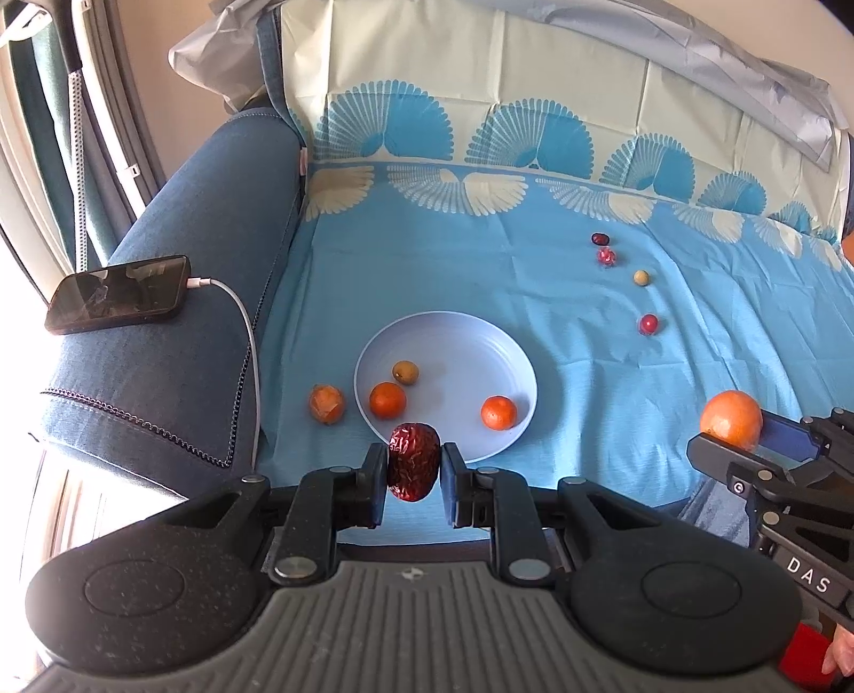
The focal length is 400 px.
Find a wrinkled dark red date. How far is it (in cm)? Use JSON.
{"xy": [413, 461], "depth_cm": 13.8}
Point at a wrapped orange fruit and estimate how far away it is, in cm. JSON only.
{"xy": [327, 404], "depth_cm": 39.1}
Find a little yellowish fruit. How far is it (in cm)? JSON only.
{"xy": [405, 371], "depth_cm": 42.9}
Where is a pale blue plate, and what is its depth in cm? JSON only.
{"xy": [470, 347], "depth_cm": 47.1}
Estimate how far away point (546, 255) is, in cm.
59.6
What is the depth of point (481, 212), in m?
0.658
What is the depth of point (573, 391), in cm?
43.5
